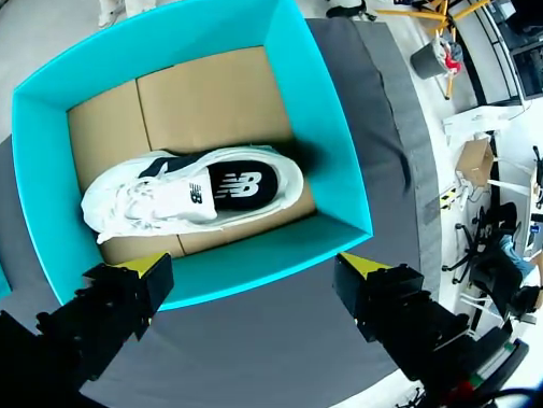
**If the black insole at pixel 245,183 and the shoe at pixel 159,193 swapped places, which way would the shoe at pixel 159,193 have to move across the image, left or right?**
right

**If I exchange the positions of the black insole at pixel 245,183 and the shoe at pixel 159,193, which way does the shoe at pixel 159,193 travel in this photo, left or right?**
right

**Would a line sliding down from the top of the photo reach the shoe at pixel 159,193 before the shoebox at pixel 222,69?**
no

